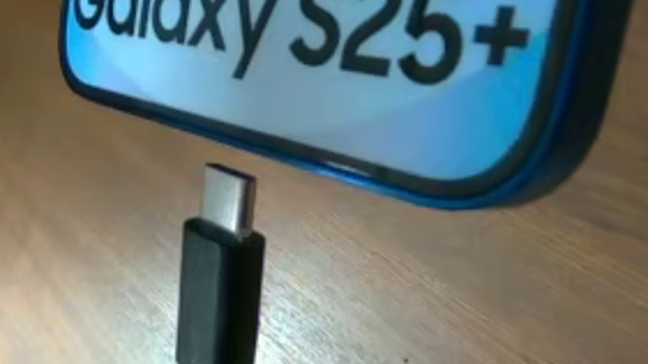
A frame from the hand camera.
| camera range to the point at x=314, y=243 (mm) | 402 |
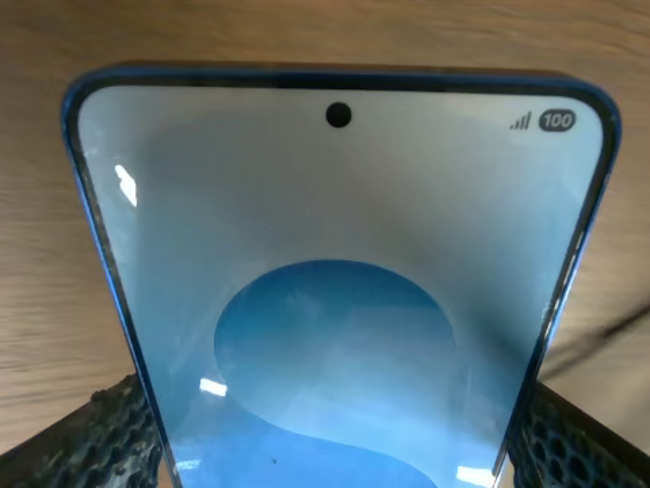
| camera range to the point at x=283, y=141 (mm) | 64 |
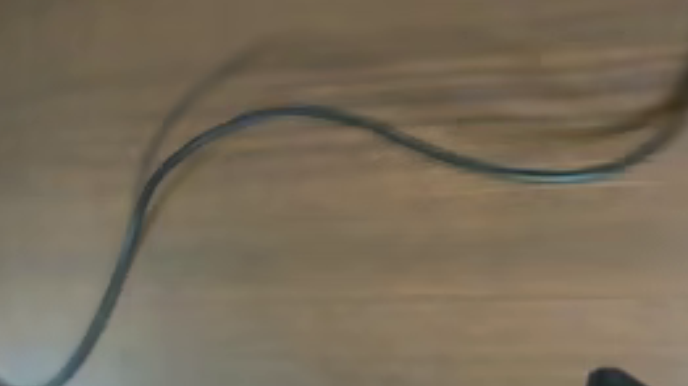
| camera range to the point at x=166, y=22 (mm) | 410 |
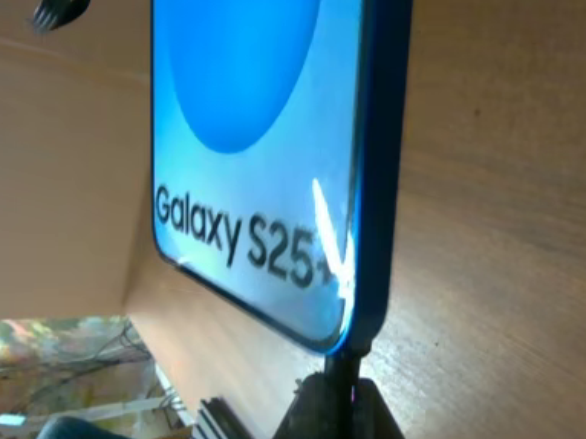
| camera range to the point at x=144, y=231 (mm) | 825 |
